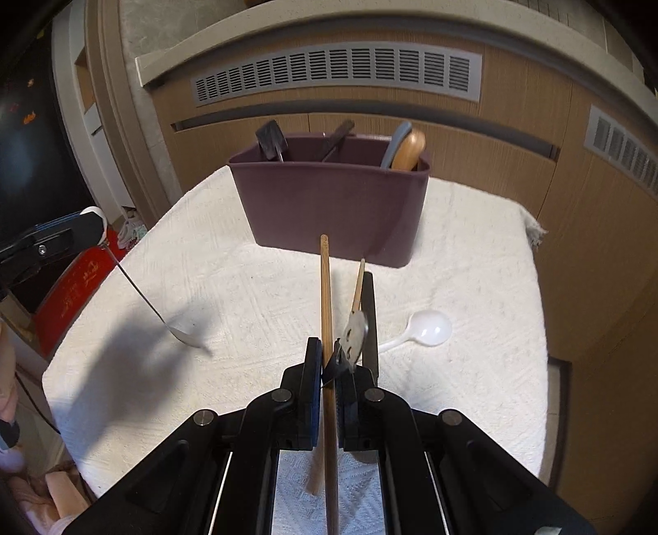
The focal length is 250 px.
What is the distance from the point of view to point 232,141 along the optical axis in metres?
0.497

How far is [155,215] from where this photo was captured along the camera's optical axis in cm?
64.3

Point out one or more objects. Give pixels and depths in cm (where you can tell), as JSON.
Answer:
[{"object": "metal utensil", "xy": [354, 336]}, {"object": "caddy", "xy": [333, 210], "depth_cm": 21.7}]

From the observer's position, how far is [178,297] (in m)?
0.244

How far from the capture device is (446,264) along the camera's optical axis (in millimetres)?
244

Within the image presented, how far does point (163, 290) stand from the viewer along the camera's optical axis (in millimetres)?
252

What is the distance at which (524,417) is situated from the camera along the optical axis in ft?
0.430

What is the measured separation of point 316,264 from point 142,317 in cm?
20.6

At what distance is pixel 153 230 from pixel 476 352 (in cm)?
46.2

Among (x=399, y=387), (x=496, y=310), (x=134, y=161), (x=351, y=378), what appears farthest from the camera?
(x=134, y=161)

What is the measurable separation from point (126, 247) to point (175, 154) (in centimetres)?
102.2

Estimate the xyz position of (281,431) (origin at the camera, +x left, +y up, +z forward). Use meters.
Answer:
(0.014, -0.047, 0.068)

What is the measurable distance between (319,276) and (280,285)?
3.9 centimetres

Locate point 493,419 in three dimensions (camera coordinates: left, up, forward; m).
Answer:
(-0.124, -0.105, 0.138)

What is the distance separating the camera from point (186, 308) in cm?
23.3

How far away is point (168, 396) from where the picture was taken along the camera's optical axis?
6.69 inches

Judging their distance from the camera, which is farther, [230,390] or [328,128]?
[328,128]

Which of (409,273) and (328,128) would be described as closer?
(409,273)
